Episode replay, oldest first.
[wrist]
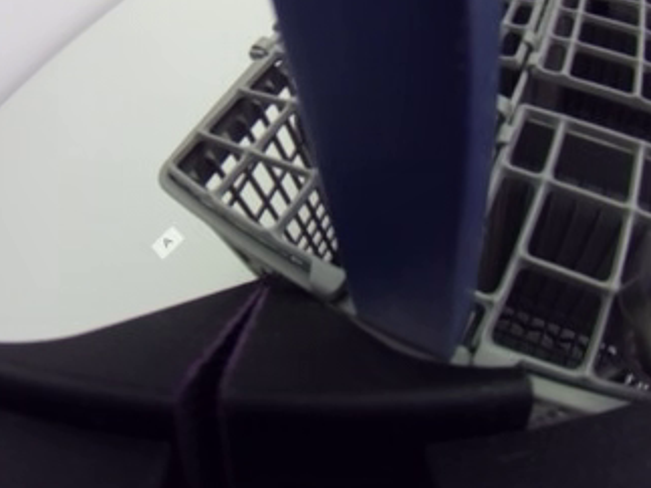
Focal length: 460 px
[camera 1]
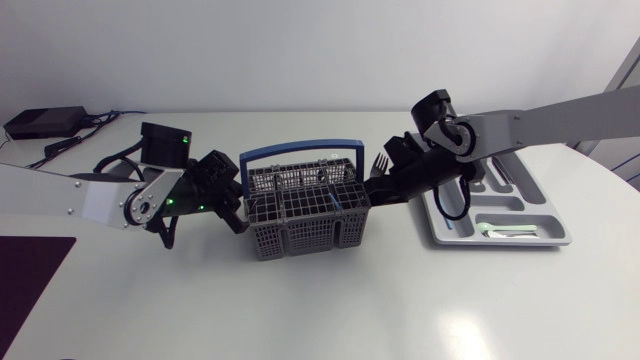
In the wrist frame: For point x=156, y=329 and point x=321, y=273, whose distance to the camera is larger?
Point x=321, y=273.
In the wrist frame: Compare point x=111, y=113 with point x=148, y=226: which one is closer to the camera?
Point x=148, y=226.
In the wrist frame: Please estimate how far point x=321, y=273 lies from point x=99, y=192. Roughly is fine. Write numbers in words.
Twenty-six centimetres.
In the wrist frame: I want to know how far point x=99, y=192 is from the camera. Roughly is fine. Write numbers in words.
Thirty centimetres.
